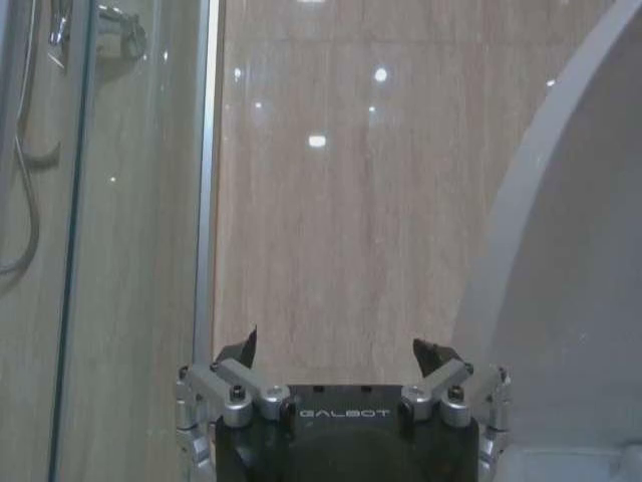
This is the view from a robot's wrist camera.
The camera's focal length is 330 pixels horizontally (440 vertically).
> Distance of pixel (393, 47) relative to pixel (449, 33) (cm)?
about 14.4 centimetres
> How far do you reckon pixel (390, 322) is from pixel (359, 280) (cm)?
about 9.6 centimetres
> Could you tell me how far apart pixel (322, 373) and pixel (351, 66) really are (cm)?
about 54.1 centimetres
